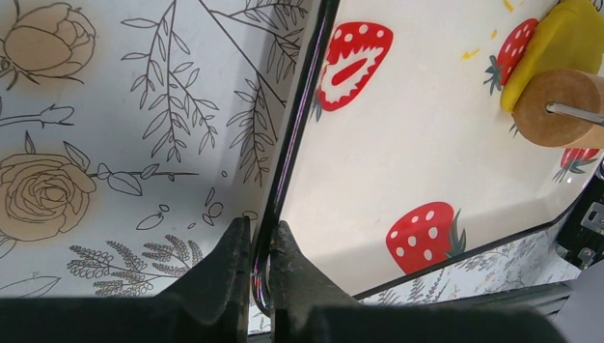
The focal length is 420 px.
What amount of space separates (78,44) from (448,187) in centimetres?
20.8

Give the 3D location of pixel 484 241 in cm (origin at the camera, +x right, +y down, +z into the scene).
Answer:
(12.8, 4.9, 30.4)

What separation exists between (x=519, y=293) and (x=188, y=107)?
0.497 m

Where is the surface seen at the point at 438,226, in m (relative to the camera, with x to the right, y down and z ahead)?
(0.082, 0.033, 0.259)

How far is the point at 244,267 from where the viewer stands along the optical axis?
0.318ft

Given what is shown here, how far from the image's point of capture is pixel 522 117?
0.239m

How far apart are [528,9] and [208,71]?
0.171 meters

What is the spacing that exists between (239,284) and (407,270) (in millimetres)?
170

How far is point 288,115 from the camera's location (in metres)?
0.139

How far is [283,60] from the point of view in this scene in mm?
132

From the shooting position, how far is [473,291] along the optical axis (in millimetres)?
381

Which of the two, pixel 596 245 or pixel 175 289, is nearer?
pixel 175 289

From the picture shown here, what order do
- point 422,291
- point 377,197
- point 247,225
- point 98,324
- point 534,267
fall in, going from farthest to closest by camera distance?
point 534,267 → point 422,291 → point 377,197 → point 247,225 → point 98,324

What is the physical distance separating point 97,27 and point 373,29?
3.66 inches

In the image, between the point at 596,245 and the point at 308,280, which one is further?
the point at 596,245

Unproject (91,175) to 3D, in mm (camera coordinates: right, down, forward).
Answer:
(-57, 1, 108)

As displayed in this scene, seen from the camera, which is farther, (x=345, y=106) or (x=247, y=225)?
(x=345, y=106)

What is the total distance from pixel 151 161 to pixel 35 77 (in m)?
0.038

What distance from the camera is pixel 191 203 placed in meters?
0.134

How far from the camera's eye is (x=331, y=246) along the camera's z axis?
196mm

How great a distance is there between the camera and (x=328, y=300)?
78 mm

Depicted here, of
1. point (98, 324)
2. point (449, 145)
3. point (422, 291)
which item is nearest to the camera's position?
point (98, 324)

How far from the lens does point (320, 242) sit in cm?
18.8
